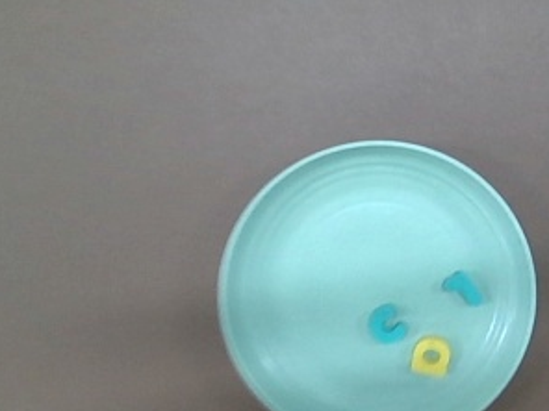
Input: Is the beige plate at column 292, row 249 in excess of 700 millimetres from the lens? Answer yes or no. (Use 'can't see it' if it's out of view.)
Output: can't see it
